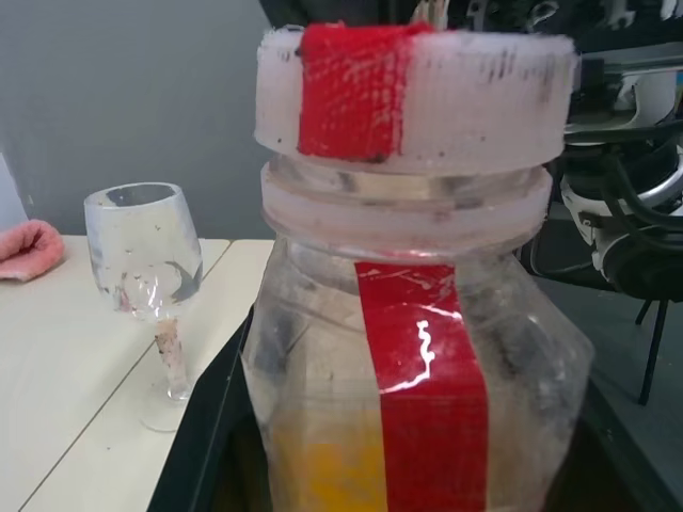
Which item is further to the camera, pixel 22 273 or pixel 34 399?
pixel 22 273

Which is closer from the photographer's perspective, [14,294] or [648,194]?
[648,194]

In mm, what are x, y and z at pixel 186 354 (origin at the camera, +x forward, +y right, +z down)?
(375, -139, 87)

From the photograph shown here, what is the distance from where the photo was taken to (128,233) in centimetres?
24.1

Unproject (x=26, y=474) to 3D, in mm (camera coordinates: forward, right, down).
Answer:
(272, -208, 143)

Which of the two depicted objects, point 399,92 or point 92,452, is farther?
point 92,452

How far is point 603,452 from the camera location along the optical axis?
6.0cm

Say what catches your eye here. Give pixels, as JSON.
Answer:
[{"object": "wine glass", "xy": [144, 251]}]

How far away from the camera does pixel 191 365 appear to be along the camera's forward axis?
14.28 inches

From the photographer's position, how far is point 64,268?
1.779 feet

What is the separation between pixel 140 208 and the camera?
0.777 feet

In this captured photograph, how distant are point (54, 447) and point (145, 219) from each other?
0.186 metres

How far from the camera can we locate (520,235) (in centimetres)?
6.4

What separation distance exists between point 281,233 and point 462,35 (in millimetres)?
38

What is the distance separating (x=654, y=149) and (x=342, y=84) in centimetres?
25.0

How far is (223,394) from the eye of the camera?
0.064m

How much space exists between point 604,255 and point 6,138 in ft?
2.657

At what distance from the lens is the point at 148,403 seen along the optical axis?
325 mm
